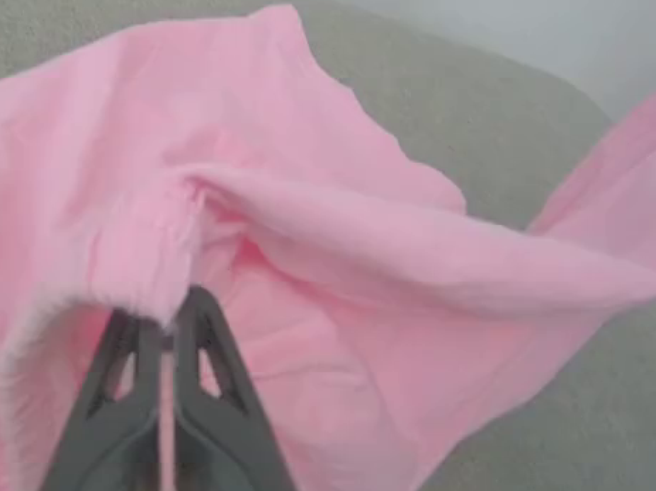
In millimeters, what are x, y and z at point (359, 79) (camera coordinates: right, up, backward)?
(19, 109, -468)

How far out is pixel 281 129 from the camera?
0.35 m

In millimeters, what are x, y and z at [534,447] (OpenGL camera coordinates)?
(102, -102, -372)

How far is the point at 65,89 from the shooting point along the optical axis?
256 mm

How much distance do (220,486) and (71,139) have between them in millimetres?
200

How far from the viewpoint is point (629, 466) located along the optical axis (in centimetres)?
42.5

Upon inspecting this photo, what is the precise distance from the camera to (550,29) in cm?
86.3

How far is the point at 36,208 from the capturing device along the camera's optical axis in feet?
0.72

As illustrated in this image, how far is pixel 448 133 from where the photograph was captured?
0.50 m

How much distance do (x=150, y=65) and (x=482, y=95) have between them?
35.0 cm

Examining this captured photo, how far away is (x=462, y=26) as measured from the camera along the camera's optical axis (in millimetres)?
799

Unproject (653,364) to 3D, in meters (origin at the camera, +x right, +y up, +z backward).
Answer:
(0.216, -0.081, -0.513)

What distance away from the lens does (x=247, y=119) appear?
33.5 centimetres

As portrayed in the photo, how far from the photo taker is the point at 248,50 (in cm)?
36.7
